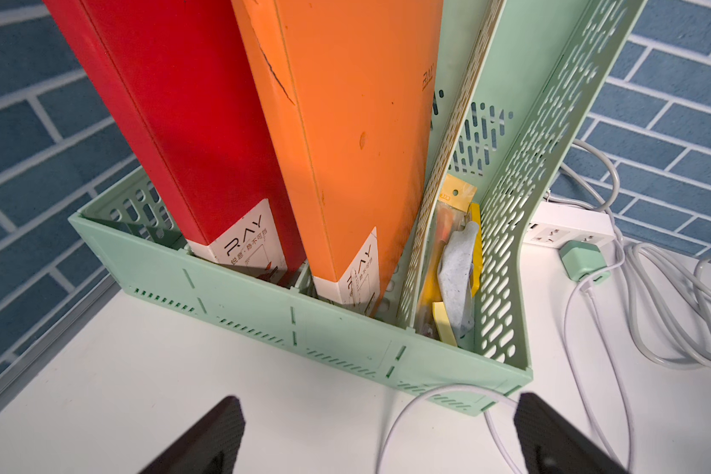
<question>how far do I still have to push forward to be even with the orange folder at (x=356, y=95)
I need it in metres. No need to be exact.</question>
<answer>About 0.11 m, forward only.</answer>
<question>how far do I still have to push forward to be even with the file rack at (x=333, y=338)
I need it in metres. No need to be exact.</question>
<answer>About 0.09 m, forward only.</answer>
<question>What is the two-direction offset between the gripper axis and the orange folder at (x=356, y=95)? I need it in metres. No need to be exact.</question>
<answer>It's 0.01 m to the left and 0.08 m up in the gripper's frame.</answer>
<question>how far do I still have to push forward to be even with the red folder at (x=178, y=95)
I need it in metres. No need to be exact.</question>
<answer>About 0.10 m, forward only.</answer>
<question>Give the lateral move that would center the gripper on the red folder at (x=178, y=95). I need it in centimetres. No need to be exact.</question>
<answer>About 10 cm to the left.</answer>
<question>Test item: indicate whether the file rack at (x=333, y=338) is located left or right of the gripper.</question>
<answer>Left, I think.</answer>
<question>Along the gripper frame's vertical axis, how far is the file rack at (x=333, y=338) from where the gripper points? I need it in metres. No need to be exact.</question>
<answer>The TCP, moving up or down in the gripper's own frame to center on the file rack at (x=333, y=338), needs to go 0.07 m down.</answer>
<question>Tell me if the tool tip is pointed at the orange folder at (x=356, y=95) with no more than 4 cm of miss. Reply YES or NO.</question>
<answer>NO</answer>
